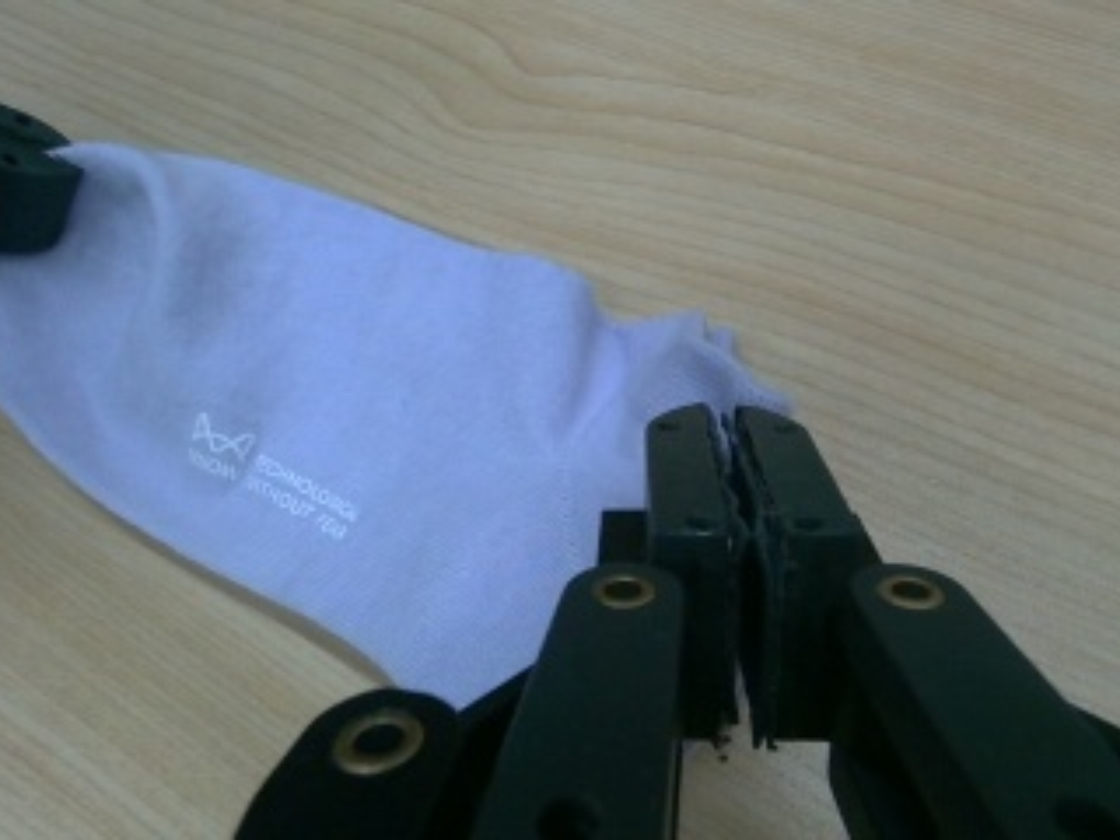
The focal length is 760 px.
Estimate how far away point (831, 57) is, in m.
0.208
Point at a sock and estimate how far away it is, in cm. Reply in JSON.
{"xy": [348, 393], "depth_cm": 16.0}
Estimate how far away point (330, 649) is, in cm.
13.8
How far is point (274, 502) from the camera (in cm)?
15.0
